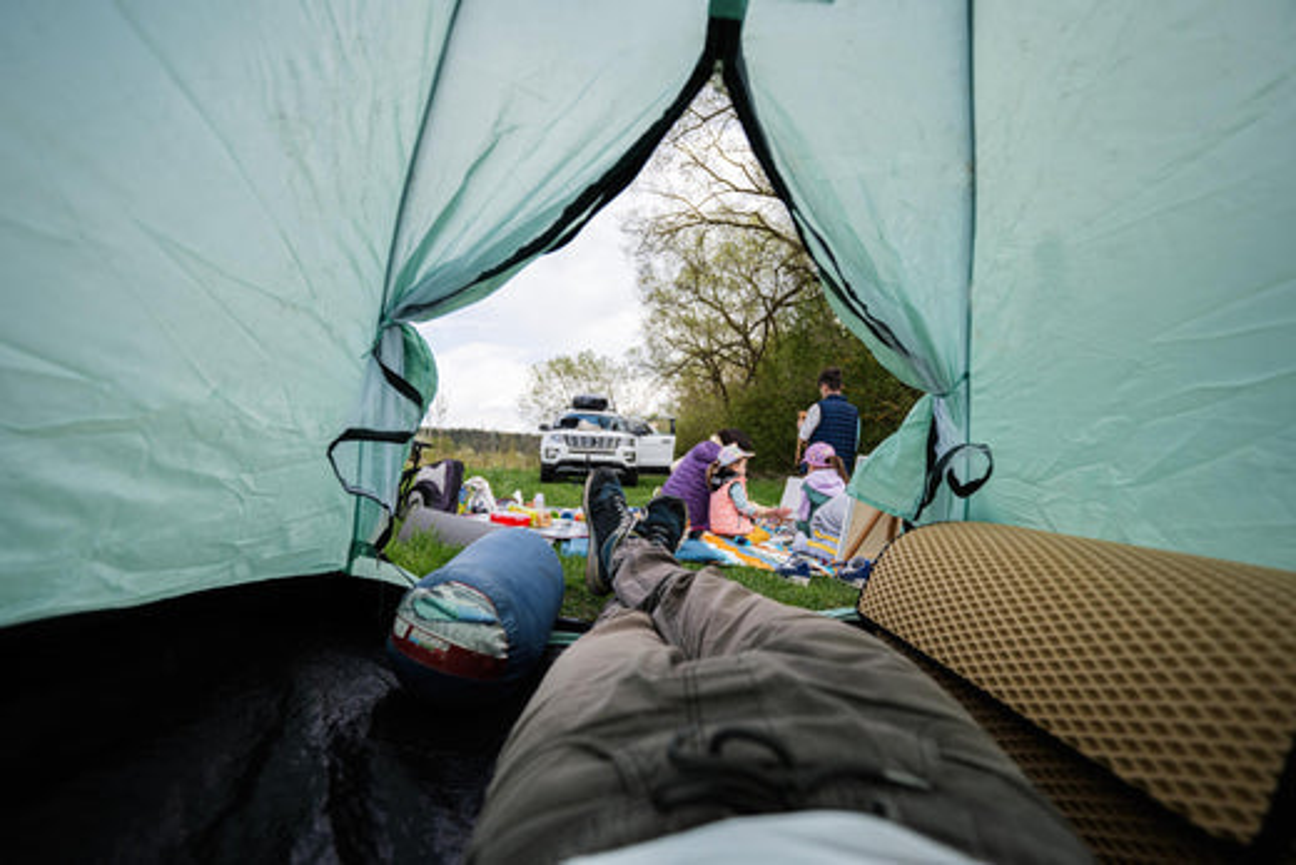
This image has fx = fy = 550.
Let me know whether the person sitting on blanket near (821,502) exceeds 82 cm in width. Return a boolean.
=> False
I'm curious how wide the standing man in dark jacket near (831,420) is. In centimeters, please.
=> About 44 cm across.
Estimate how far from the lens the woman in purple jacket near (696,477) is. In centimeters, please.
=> Somewhere near 381 cm.
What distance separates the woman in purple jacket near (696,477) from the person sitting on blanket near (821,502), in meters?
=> Just about 0.92 m.
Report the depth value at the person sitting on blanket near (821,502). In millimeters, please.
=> It's 3937 mm away.
